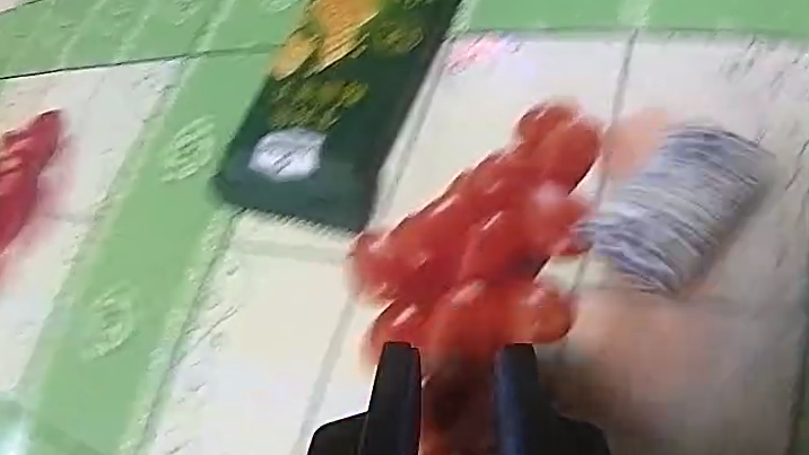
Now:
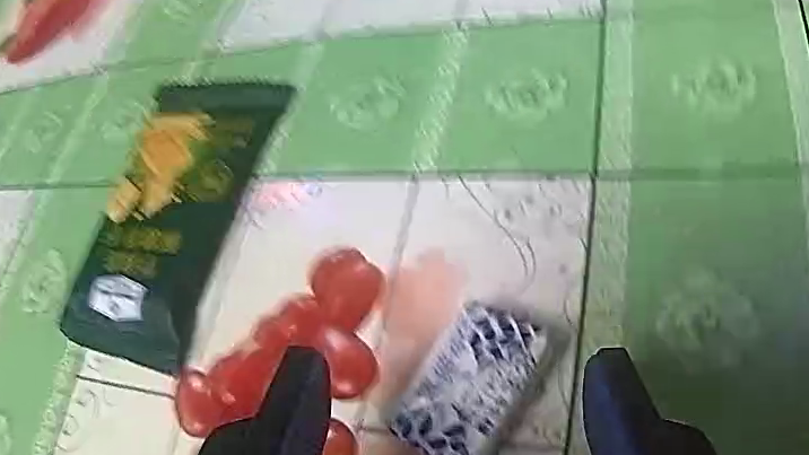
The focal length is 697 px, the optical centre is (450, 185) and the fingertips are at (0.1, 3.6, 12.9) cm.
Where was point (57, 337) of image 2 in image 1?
[204, 202]
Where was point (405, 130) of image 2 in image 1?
out of view
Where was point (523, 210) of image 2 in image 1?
[746, 73]
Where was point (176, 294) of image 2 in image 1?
[359, 146]
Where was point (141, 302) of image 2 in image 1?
[318, 153]
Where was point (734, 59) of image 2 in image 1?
out of view
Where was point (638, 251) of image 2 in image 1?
out of view
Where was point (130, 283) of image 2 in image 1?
[305, 135]
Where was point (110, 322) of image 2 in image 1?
[275, 180]
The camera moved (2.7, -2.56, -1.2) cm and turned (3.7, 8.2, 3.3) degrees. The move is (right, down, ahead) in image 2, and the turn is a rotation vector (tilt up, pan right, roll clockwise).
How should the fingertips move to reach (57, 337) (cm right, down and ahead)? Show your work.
Same point in image 1: (204, 202)
Lens distortion: too large to triangulate
Depth by eye ≈ 19.0 cm
Right of the camera ≈ -12.4 cm
Down from the camera ≈ 4.8 cm
From the fingertips = (right, down, depth) - fingertips = (-12.4, 4.8, 19.0) - (0.1, 3.6, 12.9) = (-12.5, 1.2, 6.1) cm
If I closed now, would that point be between the fingertips? no
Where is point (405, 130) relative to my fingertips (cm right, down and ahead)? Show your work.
Same point in image 1: out of view, so can't triangulate
Depth by eye ≈ 19.6 cm
Right of the camera = (x - centre x) × depth / focal length = (405 - 450) × 19.6 / 697 = -1.3 cm
Down from the camera = (y - centre y) × depth / focal length = (130 - 185) × 19.6 / 697 = -1.5 cm
From the fingertips = (right, down, depth) - fingertips = (-1.3, -1.5, 19.6) - (0.1, 3.6, 12.9) = (-1.4, -5.1, 6.7) cm
If I closed now, would that point be between the fingertips? no
